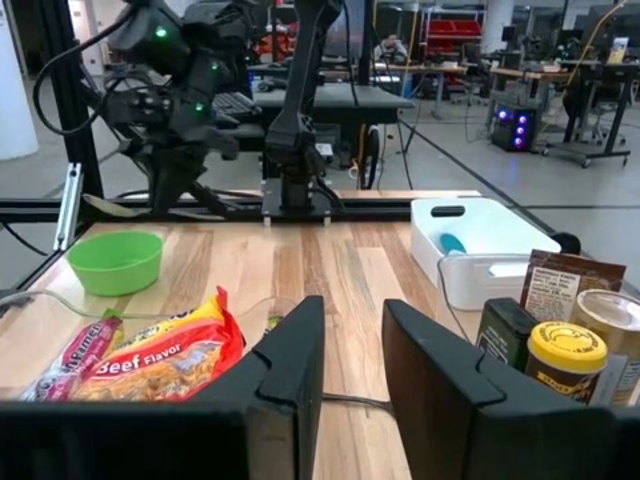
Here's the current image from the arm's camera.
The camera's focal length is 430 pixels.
Input: How much distance lies between the surface at (579, 120) and the surface at (486, 148), point to point?
Output: About 1.00 m apart.
Input: How much distance lies between the surface at (426, 22) and the surface at (508, 178), point to point?
Output: About 2.17 m apart.
Input: How much distance lies between the surface at (70, 230) and the surface at (552, 328), point to point?
Output: About 0.69 m apart.
Input: What is the distance between the camera and the surface at (486, 148)?
Output: That's 5.00 m.
Input: depth of the surface at (70, 230)
Output: Roughly 0.69 m from the viewpoint.
Input: What is the distance between the camera and the surface at (508, 178)?
Output: It's 4.00 m away.
Input: Estimate how far from the lens the surface at (426, 22) is.
Output: Close to 4.91 m.
